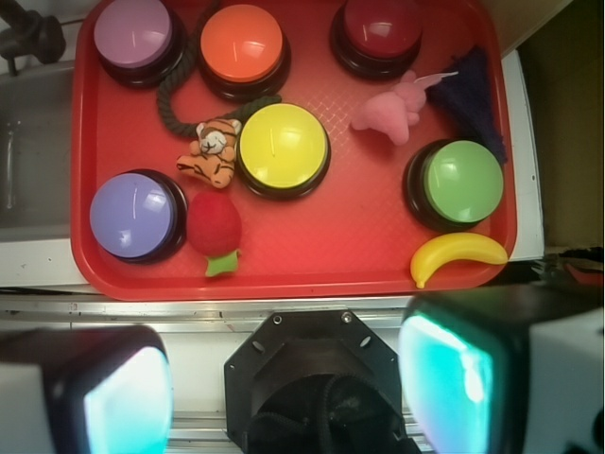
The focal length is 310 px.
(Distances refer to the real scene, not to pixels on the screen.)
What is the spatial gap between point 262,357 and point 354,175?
0.185m

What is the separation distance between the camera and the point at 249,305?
0.288 metres

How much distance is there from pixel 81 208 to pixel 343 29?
292 millimetres

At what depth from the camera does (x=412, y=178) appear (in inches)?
11.08

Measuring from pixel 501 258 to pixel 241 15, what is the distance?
32.0cm

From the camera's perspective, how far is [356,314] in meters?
0.288

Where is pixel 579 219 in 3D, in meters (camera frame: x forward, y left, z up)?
(0.272, -0.278, 0.011)

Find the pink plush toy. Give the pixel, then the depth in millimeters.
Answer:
(391, 112), 258 millimeters

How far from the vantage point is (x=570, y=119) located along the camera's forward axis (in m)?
0.275

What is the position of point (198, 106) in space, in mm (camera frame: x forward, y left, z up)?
(296, 86, 120)

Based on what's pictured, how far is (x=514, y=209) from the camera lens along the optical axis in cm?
28.6

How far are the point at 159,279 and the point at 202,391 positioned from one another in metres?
0.112

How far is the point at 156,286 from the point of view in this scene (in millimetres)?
284

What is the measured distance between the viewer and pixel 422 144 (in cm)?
29.8

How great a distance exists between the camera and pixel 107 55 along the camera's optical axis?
0.267 meters
